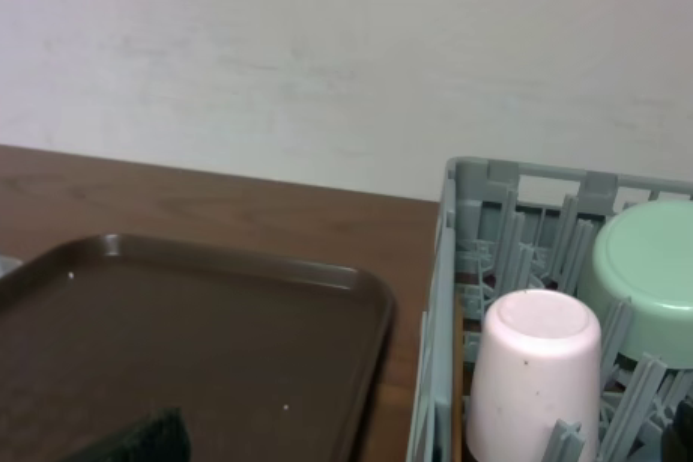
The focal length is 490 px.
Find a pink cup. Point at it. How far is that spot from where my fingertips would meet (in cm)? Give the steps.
Where the fingertips would meet: at (416, 446), depth ≈ 9.5 cm
Pink cup: at (537, 361), depth ≈ 22.5 cm
Forward = object depth − fingertip depth = 22.5 − 9.5 = 13.0 cm
Right of the fingertips ≈ 5.5 cm
Down from the fingertips ≈ 0.9 cm
Total distance = √(forward² + right² + down²) = √(13.0² + 5.5² + 0.9²) = 14.1 cm
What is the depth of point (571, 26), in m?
0.51
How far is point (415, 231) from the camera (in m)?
0.55
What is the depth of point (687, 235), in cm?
31.0
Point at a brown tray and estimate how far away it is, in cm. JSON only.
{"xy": [133, 327], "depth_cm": 36.2}
